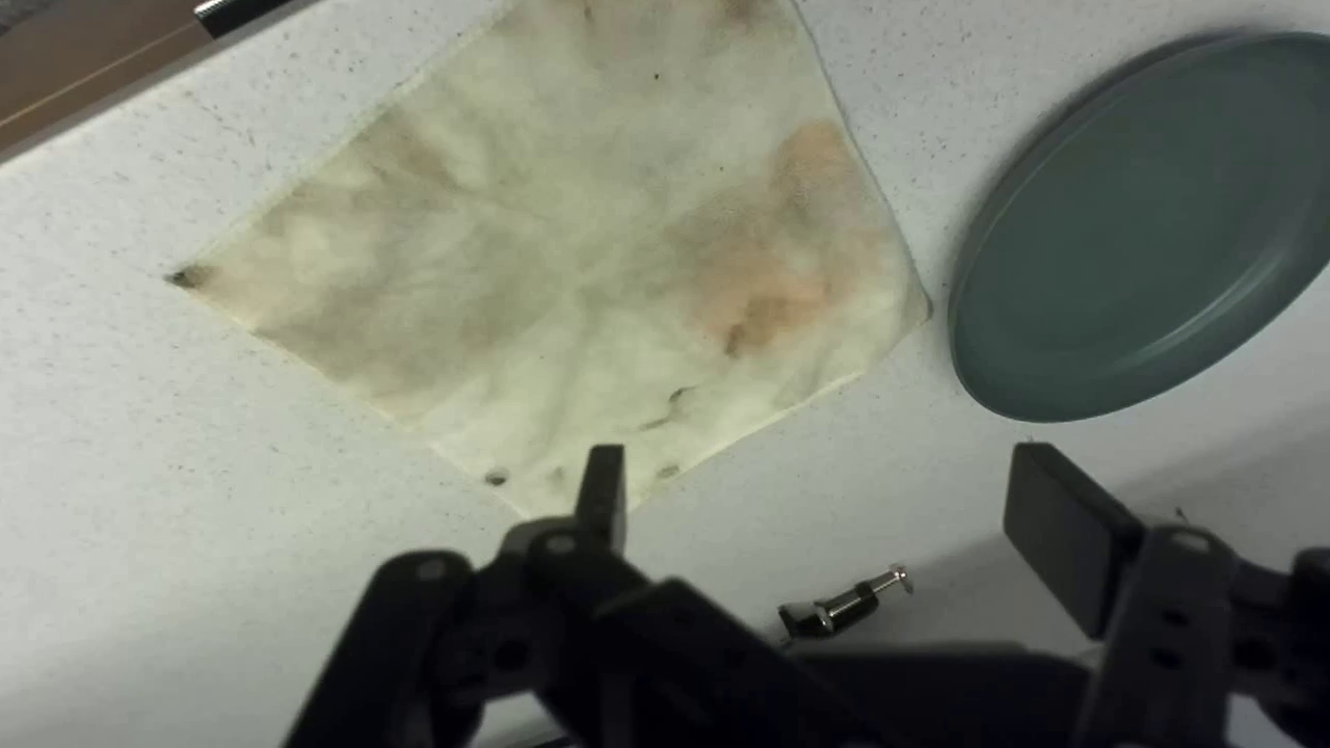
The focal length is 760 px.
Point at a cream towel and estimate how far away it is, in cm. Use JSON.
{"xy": [602, 238], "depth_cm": 38.0}
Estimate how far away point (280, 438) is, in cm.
42.1
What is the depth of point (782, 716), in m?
0.074
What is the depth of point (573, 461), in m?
0.484
